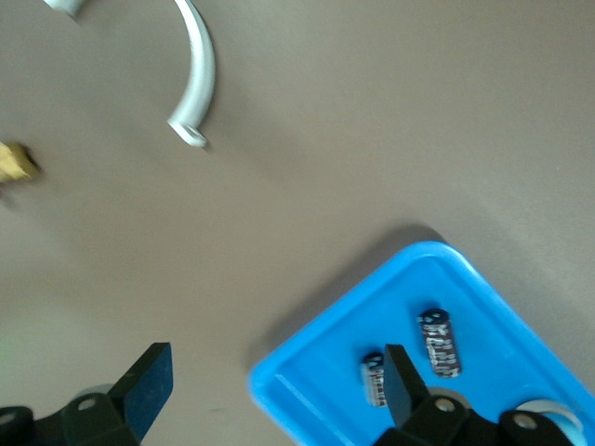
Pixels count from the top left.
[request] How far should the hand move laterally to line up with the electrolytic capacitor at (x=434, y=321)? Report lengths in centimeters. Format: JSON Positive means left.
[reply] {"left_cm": -13.5}
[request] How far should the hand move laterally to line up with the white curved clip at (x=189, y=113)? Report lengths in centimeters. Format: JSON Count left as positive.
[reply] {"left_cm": 9.1}
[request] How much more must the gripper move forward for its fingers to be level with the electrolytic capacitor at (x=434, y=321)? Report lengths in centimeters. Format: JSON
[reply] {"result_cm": 16.7}
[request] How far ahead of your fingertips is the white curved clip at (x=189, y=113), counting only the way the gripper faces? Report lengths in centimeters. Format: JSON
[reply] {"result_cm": 17.4}
